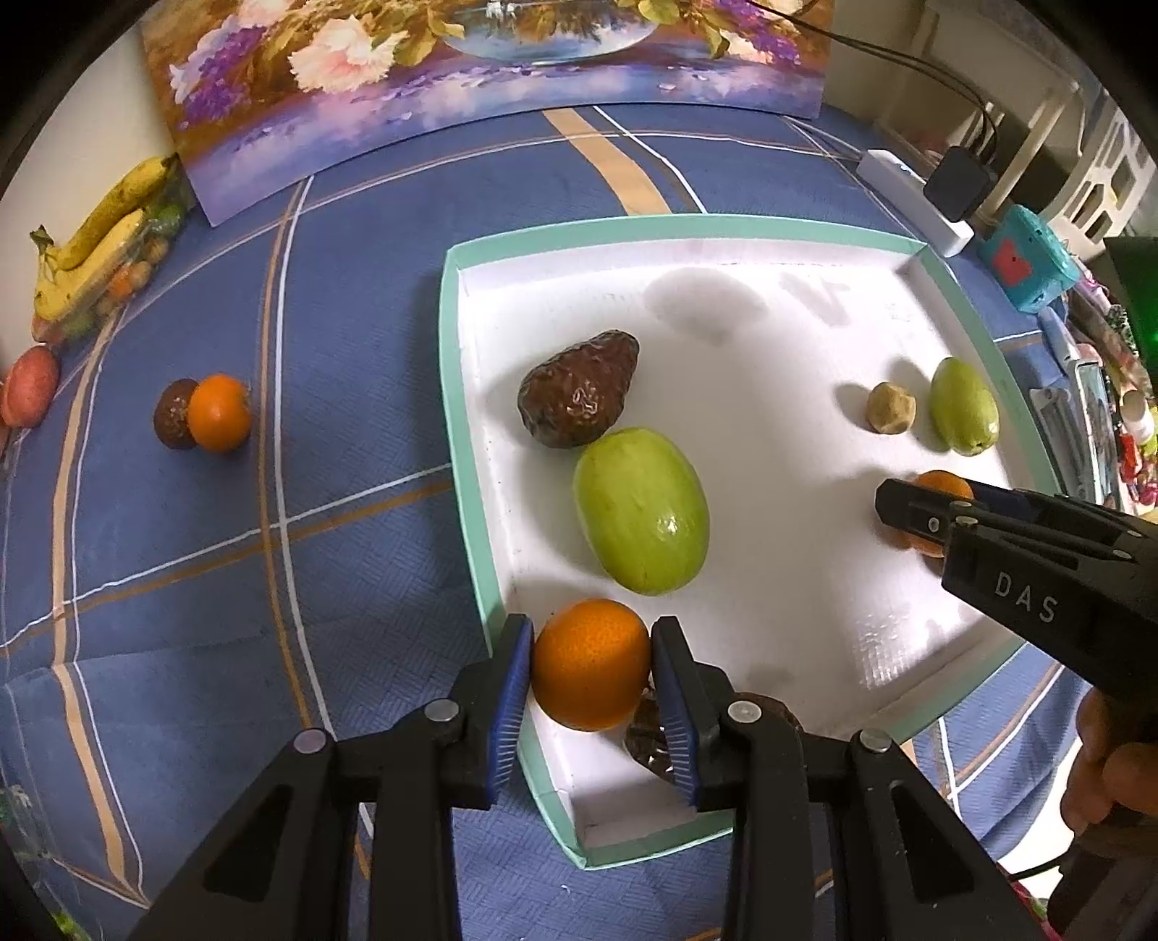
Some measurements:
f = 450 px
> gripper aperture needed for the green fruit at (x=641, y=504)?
About 0.036 meters.
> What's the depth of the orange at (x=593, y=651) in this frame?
The depth is 0.104 meters.
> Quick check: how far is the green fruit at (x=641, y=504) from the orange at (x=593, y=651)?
My estimate is 0.041 meters.
